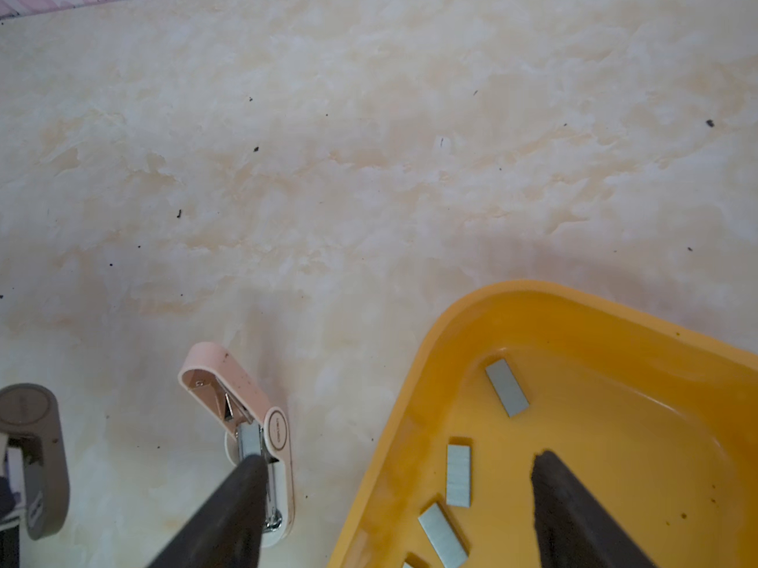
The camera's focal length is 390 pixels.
### In this gripper-camera view, which is closer to the fingertips: the yellow tray seen at (435, 349) or the staples?
The yellow tray

### Should the pink stapler be slid right or left to be centred horizontally, assuming the camera doesn't move?
Right

